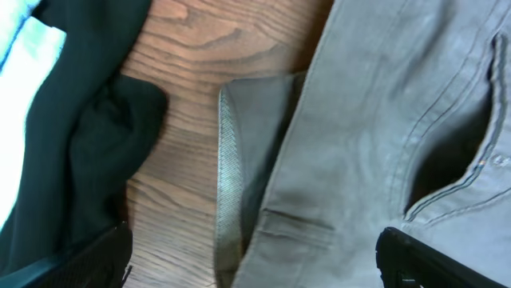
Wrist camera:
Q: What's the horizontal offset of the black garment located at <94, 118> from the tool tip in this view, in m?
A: 0.096 metres left
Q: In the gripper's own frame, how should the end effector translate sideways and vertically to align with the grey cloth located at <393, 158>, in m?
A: 0.101 metres right; 0.020 metres down
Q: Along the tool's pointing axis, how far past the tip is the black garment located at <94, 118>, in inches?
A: 2.9 inches
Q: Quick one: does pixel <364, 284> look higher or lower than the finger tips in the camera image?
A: lower
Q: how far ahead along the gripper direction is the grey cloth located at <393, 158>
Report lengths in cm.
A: 9.5 centimetres
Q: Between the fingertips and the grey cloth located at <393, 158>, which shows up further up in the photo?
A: the grey cloth located at <393, 158>
